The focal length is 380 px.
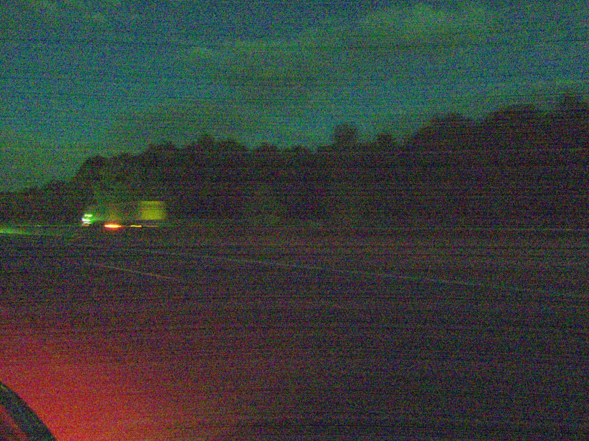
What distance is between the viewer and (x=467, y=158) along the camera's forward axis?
52.4 m

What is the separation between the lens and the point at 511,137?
52.9 meters

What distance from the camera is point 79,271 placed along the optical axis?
39.0ft

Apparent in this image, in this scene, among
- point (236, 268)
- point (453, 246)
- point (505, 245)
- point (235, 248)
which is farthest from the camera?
point (235, 248)

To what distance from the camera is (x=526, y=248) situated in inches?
335

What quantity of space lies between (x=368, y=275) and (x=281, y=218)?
42.8m

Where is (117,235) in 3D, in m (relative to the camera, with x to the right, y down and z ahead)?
(-11.21, 0.92, 24.65)

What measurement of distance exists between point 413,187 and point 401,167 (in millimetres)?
3676

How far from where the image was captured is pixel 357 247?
1177 cm

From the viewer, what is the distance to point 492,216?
181ft

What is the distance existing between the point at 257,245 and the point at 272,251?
96 centimetres

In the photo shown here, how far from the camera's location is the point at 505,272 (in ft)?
28.5

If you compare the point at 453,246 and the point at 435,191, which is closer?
the point at 453,246

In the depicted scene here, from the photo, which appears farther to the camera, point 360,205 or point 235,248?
point 360,205

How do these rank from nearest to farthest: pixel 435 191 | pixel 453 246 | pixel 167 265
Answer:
pixel 453 246, pixel 167 265, pixel 435 191

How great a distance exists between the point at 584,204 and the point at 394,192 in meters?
25.1

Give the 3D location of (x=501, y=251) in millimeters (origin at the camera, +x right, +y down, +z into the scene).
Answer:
(5019, 728, 8857)

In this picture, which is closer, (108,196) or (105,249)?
(105,249)

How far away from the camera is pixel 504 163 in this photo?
49.8 metres

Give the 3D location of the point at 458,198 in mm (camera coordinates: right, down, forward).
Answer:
(24738, -3185, 55433)

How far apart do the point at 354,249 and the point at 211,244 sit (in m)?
7.89

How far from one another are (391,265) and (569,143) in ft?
183

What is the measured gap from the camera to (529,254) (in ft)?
27.7
